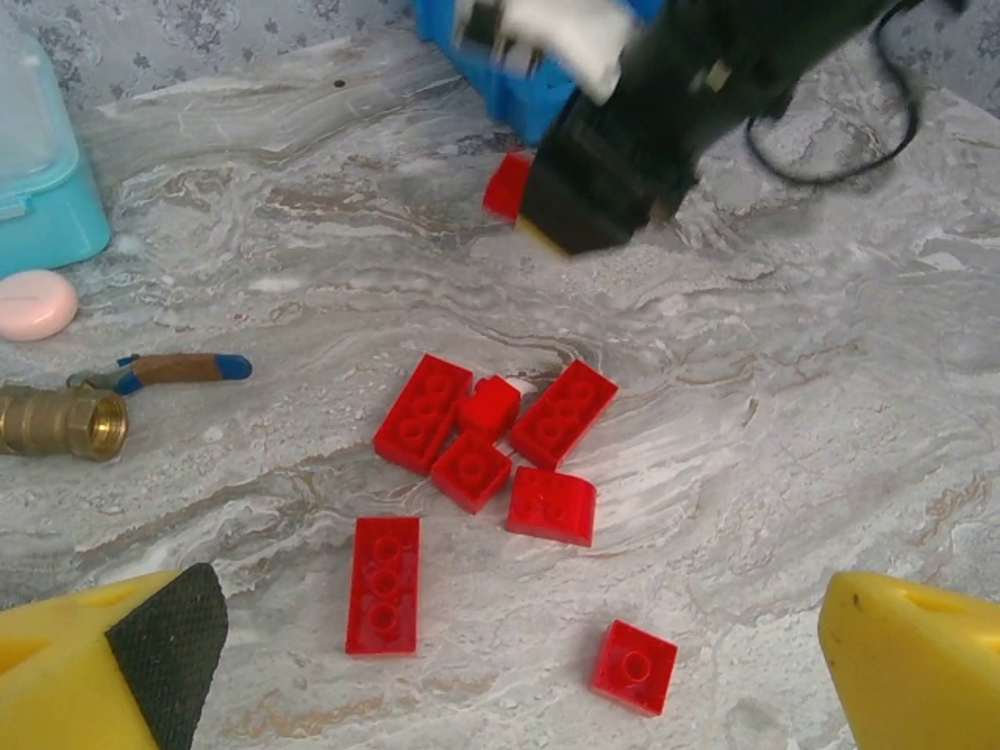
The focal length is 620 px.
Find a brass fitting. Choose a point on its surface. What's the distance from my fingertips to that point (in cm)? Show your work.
Where the fingertips would meet: at (516, 606), depth ≈ 9.3 cm
Brass fitting: at (82, 422), depth ≈ 31.4 cm
Forward = object depth - fingertip depth = 31.4 - 9.3 = 22.1 cm
Right of the fingertips ≈ -22.2 cm
Down from the fingertips ≈ -1.1 cm
Total distance = sqrt(forward^2 + right^2 + down^2) = sqrt(22.1^2 + (-22.2)^2 + (-1.1)^2) = 31.3 cm
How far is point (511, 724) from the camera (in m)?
0.284
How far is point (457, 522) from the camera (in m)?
0.335
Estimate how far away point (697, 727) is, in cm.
28.9
